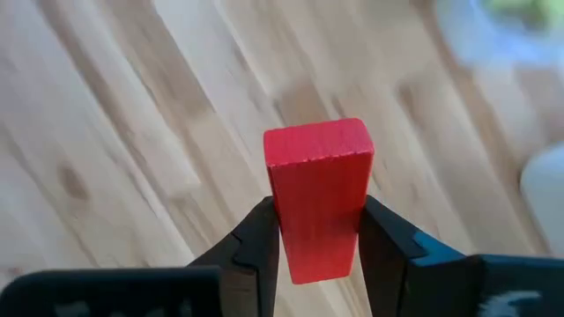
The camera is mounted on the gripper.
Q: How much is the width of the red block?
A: 0.028 metres.
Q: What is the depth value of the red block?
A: 0.078 metres.
